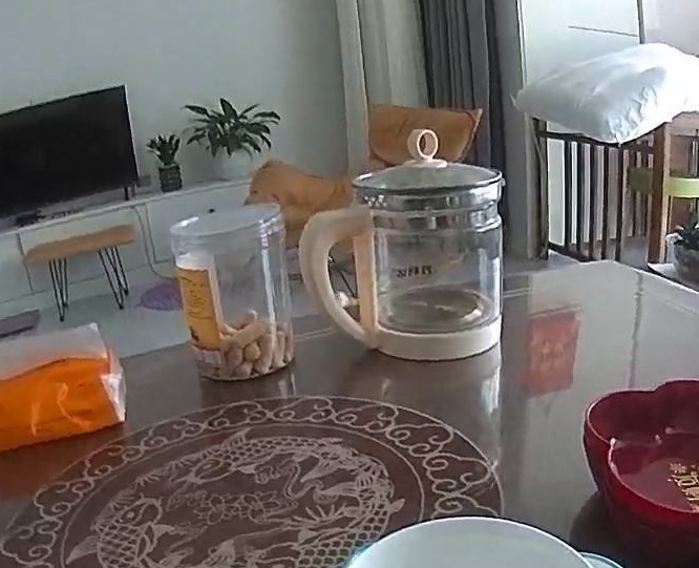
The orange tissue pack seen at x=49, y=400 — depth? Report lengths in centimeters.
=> 53.9 cm
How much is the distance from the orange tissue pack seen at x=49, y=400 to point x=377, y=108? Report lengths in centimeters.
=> 248.9 cm
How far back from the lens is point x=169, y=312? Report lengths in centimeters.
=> 250.1 cm
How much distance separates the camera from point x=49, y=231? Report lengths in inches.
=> 106.2 in
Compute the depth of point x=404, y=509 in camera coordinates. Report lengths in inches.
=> 16.3 in
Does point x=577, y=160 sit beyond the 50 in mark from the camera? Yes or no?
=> yes
